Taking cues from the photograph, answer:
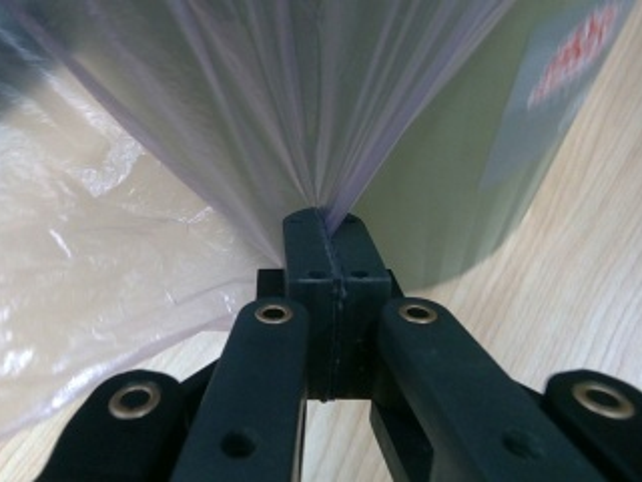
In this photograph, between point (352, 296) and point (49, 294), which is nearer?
point (352, 296)

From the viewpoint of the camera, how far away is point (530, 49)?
0.098 metres

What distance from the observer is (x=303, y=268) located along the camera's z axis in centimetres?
8.7

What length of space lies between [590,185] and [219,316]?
17.9 centimetres

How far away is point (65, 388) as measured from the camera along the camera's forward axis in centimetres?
18.7

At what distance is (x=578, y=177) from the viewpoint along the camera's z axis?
21.1 cm

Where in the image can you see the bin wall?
(462, 151)

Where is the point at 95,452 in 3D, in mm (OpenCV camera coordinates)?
(-26, 25, 48)

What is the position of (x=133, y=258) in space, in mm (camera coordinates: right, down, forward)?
(-90, 8, 201)

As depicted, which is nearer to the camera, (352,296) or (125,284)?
(352,296)

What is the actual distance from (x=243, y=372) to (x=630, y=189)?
0.684ft

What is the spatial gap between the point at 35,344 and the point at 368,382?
6.94 inches

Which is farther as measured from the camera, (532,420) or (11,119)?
(11,119)

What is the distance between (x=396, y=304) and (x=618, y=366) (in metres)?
0.132

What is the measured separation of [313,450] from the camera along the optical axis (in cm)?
17.0

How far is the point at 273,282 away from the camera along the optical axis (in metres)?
0.095

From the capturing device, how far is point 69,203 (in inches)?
8.41

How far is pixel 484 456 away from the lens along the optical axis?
49 millimetres
